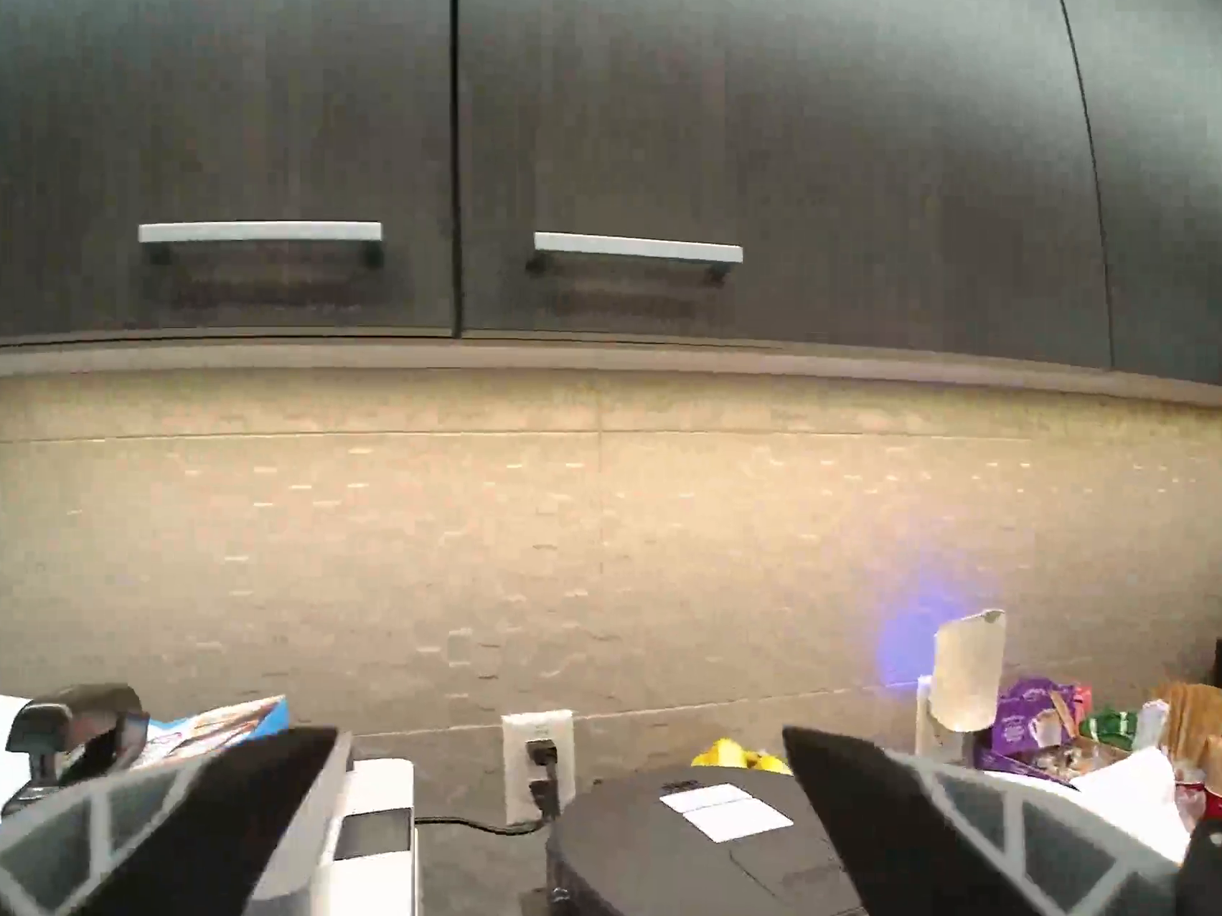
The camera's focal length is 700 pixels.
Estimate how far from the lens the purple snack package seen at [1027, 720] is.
85.4 cm.

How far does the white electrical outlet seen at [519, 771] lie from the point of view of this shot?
72.7 cm.

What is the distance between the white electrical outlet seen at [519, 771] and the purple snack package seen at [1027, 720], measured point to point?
66.6 cm.

